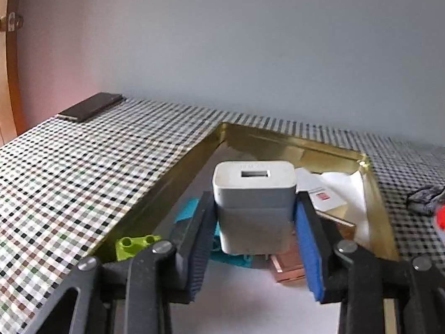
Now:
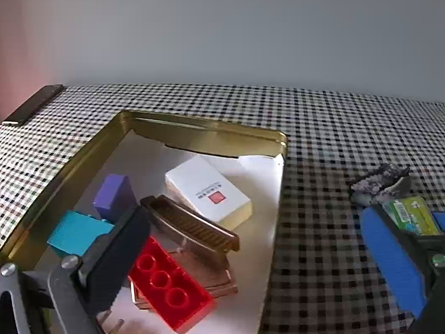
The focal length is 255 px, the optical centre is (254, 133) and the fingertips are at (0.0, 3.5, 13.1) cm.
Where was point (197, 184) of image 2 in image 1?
[306, 186]
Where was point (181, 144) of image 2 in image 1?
[272, 157]
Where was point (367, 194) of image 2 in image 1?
[421, 202]
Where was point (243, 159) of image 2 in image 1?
[324, 175]
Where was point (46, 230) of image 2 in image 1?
[155, 216]
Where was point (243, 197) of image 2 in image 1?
[341, 199]
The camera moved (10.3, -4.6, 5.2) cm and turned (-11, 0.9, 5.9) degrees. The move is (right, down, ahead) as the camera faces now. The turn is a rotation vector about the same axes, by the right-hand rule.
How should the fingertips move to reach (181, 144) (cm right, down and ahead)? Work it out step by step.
Match in image 1: (272, 157)
Lens distortion: small
Corrected for the turn = (272, 157) rotated by (11, -0.9, -5.9) degrees = (268, 106)
Shift in x = 268 - 181 = 87 px
Pixels from centre = 268 - 254 = 14 px
Depth = (focal length · move right - pixels from centre · move ahead) / shift = (255 · 10.3 - 14 · 5.2) / 87 = (2626.5 - 72.8) / 87 = 2553.7 / 87 = 29.4 cm
Right of the camera ≈ -8.7 cm
Down from the camera ≈ 1.3 cm
Offset = (right, down, depth) - fingertips = (-8.7, 1.3, 29.4) - (0.0, 3.5, 13.1) = (-8.7, -2.2, 16.3) cm
Between the fingers? no
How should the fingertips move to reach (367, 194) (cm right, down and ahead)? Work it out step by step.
Match in image 1: (421, 202)
Lens distortion: too large to triangulate
Depth by eye ≈ 22.8 cm
Right of the camera ≈ 11.0 cm
Down from the camera ≈ 5.9 cm
Offset = (right, down, depth) - fingertips = (11.0, 5.9, 22.8) - (0.0, 3.5, 13.1) = (11.0, 2.4, 9.7) cm
Between the fingers? no
